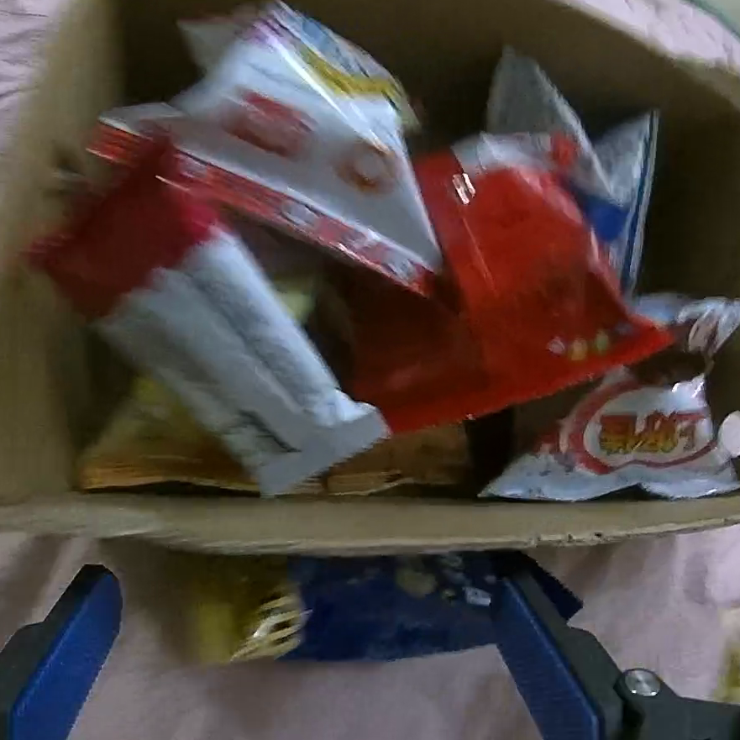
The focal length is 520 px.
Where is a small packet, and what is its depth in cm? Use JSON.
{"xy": [144, 261], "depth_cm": 9.7}
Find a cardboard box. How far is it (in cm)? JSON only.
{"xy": [433, 18], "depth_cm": 14.2}
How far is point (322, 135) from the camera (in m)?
0.117
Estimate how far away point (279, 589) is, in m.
0.124
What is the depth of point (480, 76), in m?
0.171
